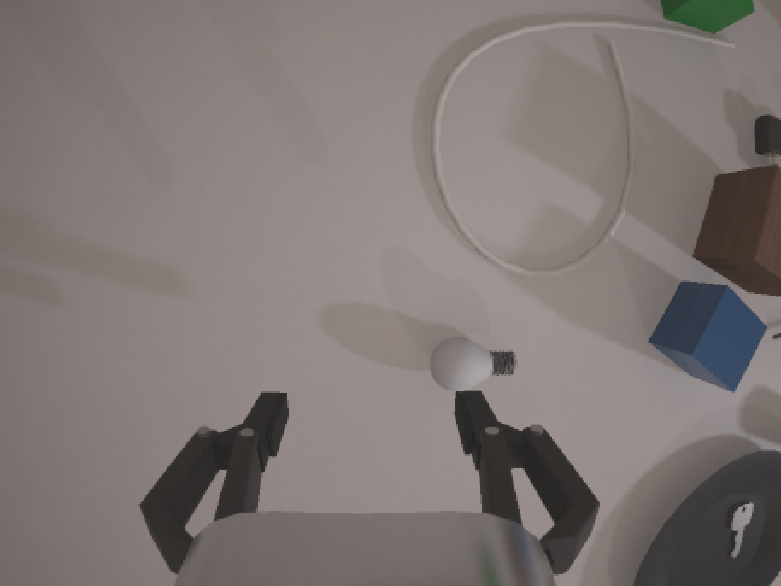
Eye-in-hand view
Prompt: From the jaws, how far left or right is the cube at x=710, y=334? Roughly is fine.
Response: 16 cm right.

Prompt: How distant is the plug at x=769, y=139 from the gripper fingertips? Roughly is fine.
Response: About 27 cm.

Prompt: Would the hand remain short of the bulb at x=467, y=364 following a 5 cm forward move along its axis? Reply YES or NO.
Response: NO.

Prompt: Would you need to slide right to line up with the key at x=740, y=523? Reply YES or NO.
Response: YES.

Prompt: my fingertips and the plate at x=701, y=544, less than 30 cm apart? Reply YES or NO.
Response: YES.

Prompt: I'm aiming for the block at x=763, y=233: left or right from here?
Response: Right.

